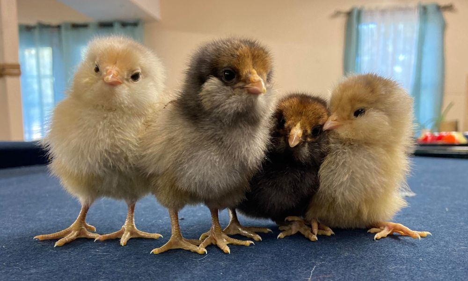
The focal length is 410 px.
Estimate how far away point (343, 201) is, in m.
1.282
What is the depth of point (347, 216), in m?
1.309
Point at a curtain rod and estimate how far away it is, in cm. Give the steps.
Pixel: (441, 6)
Opposite edges: (331, 15), (454, 7)
Apparent size = sqrt((454 - 331)^2 + (15 - 7)^2) = 123 px
Physical size: about 117.9 cm
Distance from the camera = focal length * physical size / apparent size = 410 * 117.9 / 123 = 393.0 cm
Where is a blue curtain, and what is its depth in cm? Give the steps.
Pixel: (400, 51)
Opposite edges: (354, 7), (442, 92)
Apparent size = sqrt((442 - 354)^2 + (92 - 7)^2) = 122 px
Physical size: about 118.1 cm
Distance from the camera = focal length * physical size / apparent size = 410 * 118.1 / 122 = 396.9 cm
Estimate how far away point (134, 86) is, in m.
1.213
